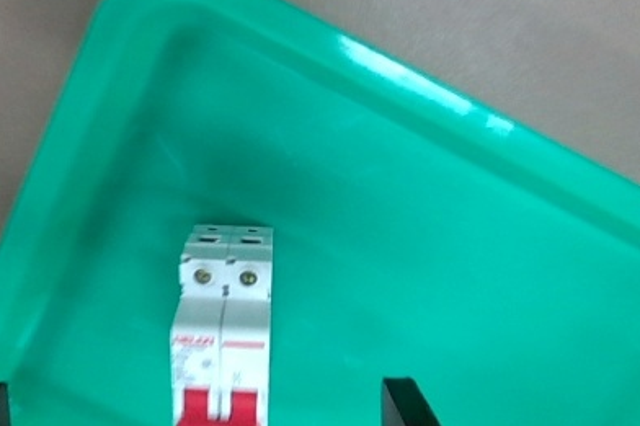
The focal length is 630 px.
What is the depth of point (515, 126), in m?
0.240
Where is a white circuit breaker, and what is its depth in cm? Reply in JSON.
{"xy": [221, 328], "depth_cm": 22.7}
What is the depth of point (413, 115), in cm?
24.6
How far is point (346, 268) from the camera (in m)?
0.287
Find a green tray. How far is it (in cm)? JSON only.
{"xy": [568, 317], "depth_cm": 28.5}
